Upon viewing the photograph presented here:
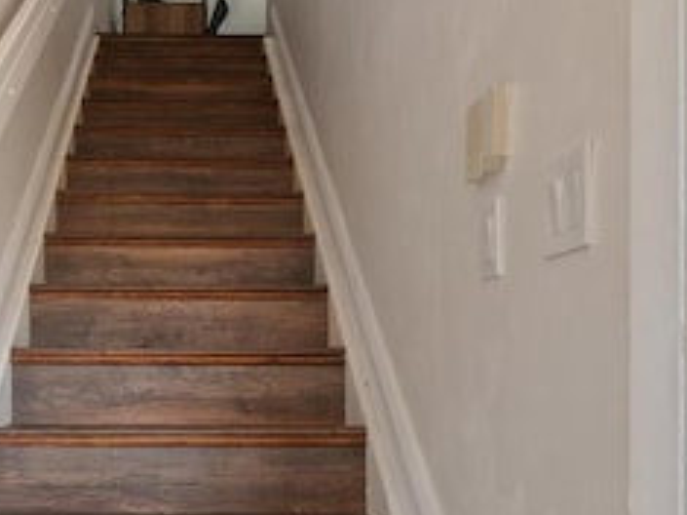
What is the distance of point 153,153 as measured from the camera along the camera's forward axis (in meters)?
3.08

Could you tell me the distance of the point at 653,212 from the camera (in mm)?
884

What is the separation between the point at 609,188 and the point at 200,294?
4.40 ft

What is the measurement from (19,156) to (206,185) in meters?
0.74

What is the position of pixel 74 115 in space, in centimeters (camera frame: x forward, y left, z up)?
(318, 93, 48)

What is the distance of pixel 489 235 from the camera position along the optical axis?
50.0 inches

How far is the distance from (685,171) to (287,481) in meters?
1.13

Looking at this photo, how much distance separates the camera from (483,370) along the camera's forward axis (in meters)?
1.28

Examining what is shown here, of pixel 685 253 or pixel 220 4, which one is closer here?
pixel 685 253

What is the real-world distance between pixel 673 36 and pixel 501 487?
0.58 metres

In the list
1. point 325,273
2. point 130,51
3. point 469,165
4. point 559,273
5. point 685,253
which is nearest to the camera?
point 685,253

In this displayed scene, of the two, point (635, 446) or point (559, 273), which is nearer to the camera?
point (635, 446)

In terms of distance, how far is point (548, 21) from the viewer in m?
1.14

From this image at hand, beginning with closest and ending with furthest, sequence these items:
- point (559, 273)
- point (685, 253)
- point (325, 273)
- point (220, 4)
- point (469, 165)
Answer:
1. point (685, 253)
2. point (559, 273)
3. point (469, 165)
4. point (325, 273)
5. point (220, 4)

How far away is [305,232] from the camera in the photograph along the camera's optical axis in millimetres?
2575

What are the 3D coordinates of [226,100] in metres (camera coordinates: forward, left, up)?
(3.49, 0.44, 0.56)

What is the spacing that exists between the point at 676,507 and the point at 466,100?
72 cm

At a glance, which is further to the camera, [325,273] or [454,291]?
[325,273]

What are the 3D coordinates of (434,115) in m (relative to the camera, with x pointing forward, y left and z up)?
(1.54, -0.13, 0.21)

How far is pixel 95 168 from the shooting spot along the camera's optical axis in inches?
113

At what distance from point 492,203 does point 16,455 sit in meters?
1.03

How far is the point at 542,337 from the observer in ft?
3.63

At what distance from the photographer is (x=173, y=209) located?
2605 millimetres
